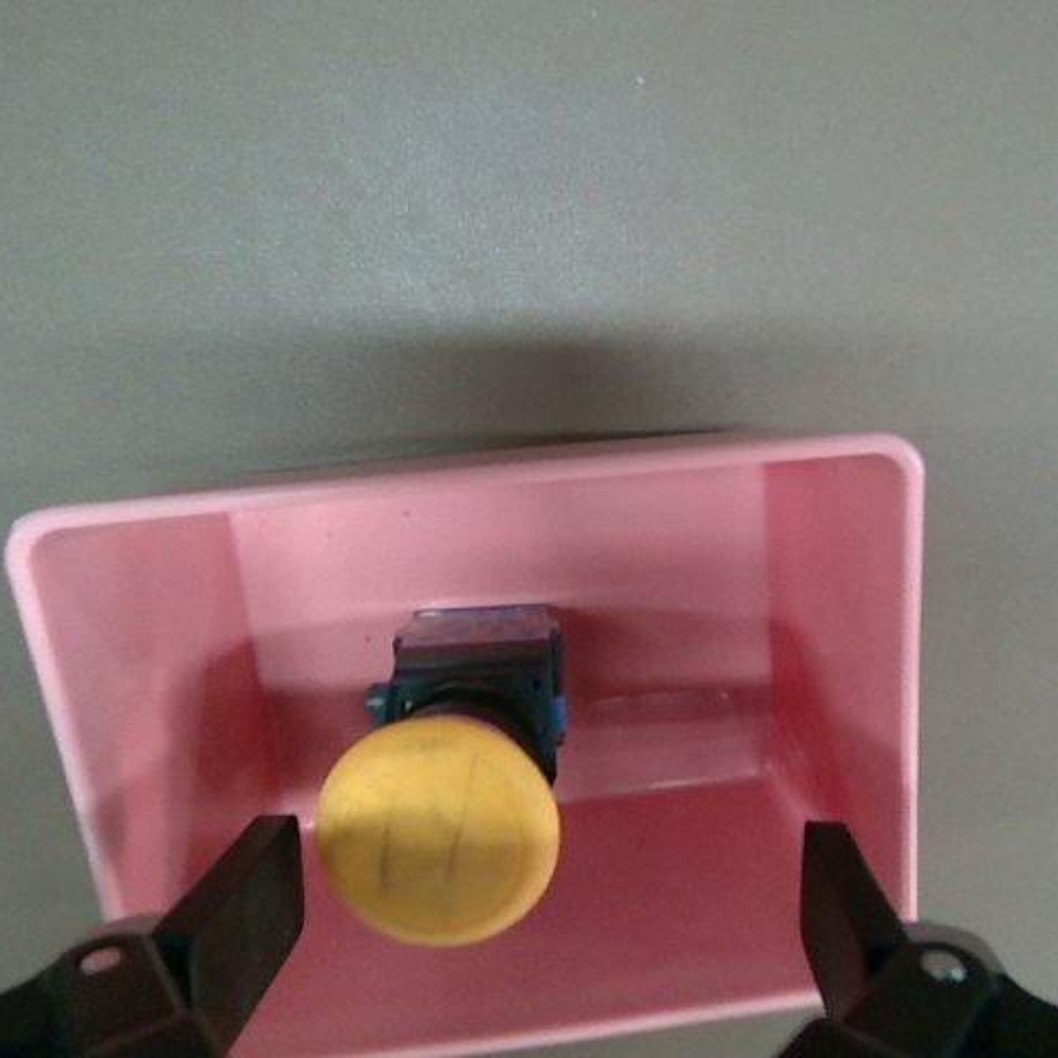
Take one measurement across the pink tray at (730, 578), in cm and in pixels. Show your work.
Real size ≈ 14.6 cm
Opposite edges: (73, 798), (916, 706)
Size in pixels = √((916 − 73)² + (798 − 706)²) = 848 px
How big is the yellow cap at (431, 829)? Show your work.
Real size ≈ 3.8 cm
Opposite edges: (318, 829), (558, 829)
Size in pixels = 558 − 318 = 240 px
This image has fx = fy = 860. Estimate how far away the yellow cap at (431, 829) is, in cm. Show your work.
Distance = focal length × real size / size in pixels = 860 × 3.8 / 240 = 13.6 cm
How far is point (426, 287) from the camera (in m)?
0.19
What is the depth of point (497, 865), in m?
0.13
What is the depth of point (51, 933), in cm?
21.9
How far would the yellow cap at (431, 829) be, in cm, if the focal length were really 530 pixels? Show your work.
Distance = focal length × real size / size in pixels = 530 × 3.8 / 240 = 8.4 cm
